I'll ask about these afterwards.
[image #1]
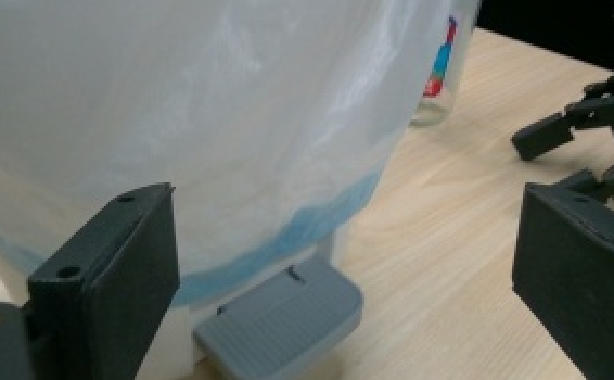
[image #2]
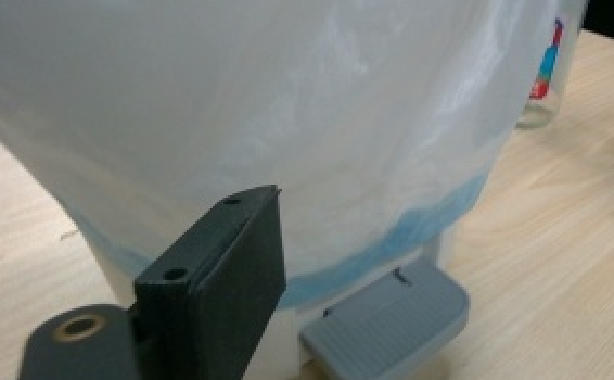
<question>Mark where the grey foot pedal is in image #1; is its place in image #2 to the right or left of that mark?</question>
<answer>right</answer>
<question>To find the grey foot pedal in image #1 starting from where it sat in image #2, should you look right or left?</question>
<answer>left</answer>
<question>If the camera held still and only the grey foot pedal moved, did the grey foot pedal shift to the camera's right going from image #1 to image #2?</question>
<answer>yes</answer>
